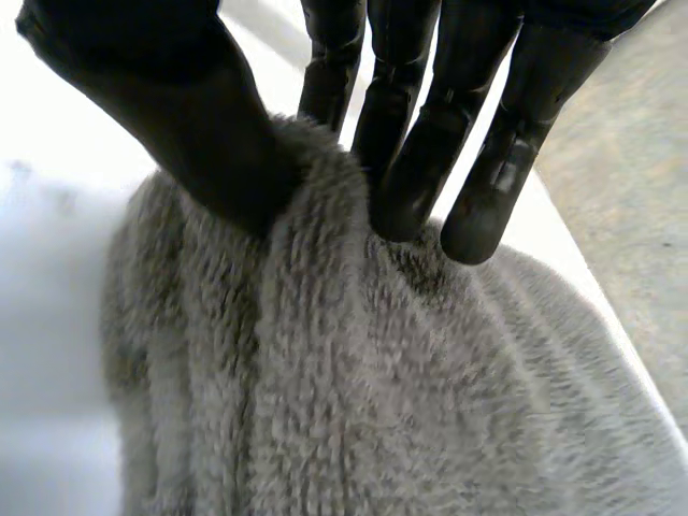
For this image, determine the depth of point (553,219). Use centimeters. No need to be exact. The depth is 66 centimeters.
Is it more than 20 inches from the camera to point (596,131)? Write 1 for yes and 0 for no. 1
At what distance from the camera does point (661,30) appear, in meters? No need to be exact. Point (661,30) sits about 0.67 meters away.
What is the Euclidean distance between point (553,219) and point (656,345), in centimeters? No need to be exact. approx 22 centimeters
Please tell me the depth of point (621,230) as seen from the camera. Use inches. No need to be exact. Estimated at 25 inches.
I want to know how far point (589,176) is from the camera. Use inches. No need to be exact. Looks like 27 inches.
